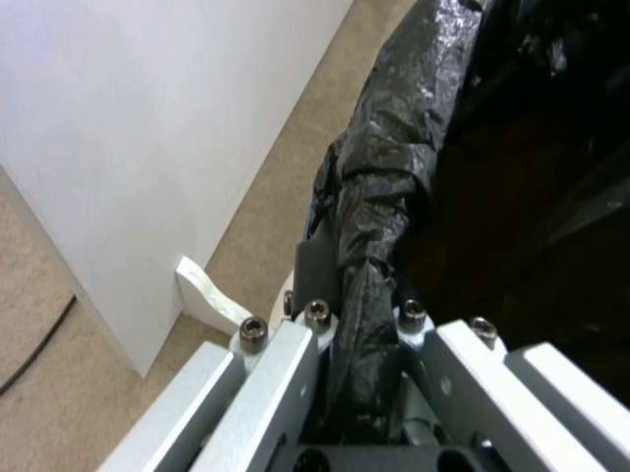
spatial distance the point at (114, 44) to the point at (292, 115) (inches) ... 23.2
depth reading for the point at (163, 303) (inches) ... 18.2
the point at (292, 115) rearward offset from the point at (100, 412) (inches) ... 14.2
the point at (136, 316) depth (from camera) (inches) ... 16.1
depth order the point at (170, 220) vs the point at (165, 338) - farther ... point at (165, 338)
camera depth of the point at (114, 44) (inches) ... 10.3
